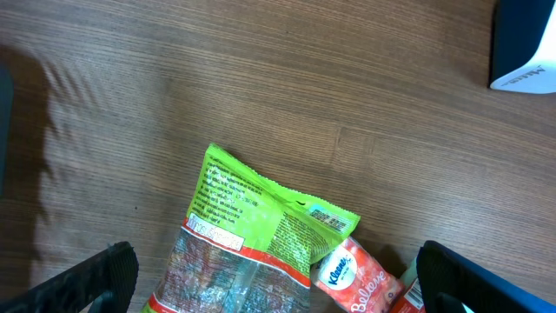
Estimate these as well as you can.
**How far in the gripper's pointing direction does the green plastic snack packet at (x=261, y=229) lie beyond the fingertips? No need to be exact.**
0.10 metres forward.

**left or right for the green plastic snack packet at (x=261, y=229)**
The green plastic snack packet at (x=261, y=229)? left.

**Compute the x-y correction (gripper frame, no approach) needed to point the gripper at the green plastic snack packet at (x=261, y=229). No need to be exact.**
Move 0.01 metres left and 0.08 metres down.

